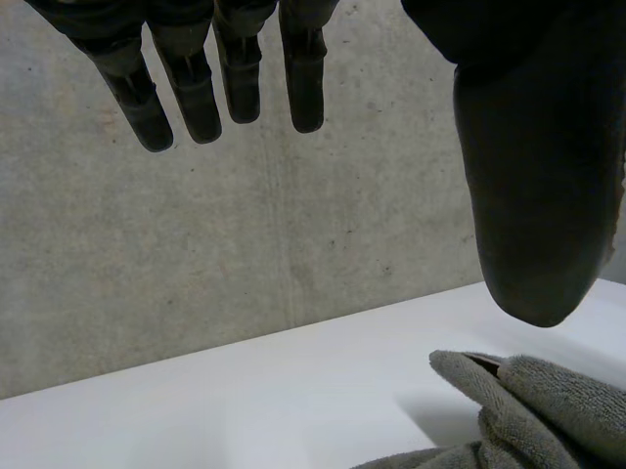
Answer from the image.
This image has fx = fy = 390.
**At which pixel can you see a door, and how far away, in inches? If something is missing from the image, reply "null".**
null

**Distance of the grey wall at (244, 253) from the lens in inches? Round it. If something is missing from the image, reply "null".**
27 inches

